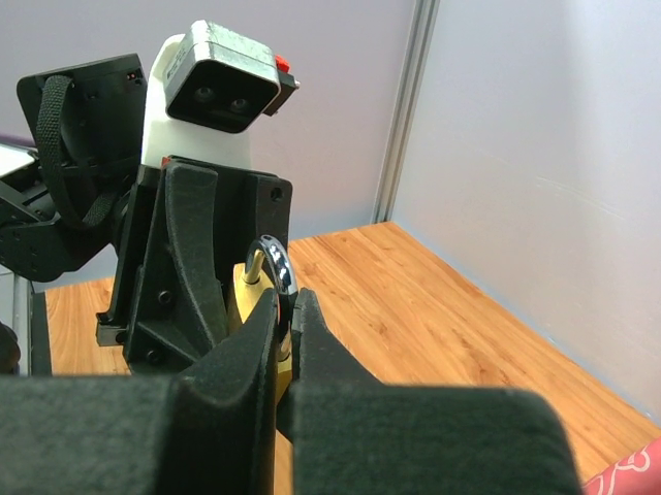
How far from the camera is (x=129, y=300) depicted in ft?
0.62

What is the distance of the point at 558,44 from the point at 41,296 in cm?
82.9

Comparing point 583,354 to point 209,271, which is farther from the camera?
point 583,354

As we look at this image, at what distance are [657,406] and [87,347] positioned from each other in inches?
30.52

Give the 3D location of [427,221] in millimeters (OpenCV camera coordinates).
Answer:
(200, -55, 940)

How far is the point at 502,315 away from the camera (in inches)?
28.08

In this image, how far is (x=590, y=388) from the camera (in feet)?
2.00

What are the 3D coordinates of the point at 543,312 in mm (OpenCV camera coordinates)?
(350, 108, 749)

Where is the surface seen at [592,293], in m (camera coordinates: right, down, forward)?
(0.386, 0.068, 0.674)

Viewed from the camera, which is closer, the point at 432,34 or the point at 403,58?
the point at 432,34

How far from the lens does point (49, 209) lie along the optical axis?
25.5cm

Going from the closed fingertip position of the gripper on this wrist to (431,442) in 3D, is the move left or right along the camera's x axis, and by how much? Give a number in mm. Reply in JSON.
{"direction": "right", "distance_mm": 21}

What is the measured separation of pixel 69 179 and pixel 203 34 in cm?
11.7

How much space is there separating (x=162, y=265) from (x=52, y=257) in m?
0.13

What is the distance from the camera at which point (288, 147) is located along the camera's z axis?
854mm

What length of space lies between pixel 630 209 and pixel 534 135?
0.17m

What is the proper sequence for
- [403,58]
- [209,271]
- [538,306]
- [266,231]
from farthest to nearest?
[403,58], [538,306], [266,231], [209,271]

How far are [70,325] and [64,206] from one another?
0.44 m

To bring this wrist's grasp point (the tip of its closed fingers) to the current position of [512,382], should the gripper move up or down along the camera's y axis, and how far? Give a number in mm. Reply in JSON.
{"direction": "down", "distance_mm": 161}

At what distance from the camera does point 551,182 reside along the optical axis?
0.69 m

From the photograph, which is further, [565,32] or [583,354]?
[583,354]

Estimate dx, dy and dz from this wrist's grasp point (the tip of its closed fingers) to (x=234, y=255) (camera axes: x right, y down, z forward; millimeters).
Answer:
(-31, -15, 56)

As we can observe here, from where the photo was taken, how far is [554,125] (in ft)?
2.19

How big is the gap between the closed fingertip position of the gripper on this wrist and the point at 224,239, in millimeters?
68

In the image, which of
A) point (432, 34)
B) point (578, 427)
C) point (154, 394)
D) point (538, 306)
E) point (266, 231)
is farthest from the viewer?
point (432, 34)

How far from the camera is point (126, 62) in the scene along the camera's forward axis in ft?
0.76

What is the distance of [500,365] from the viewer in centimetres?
62.5
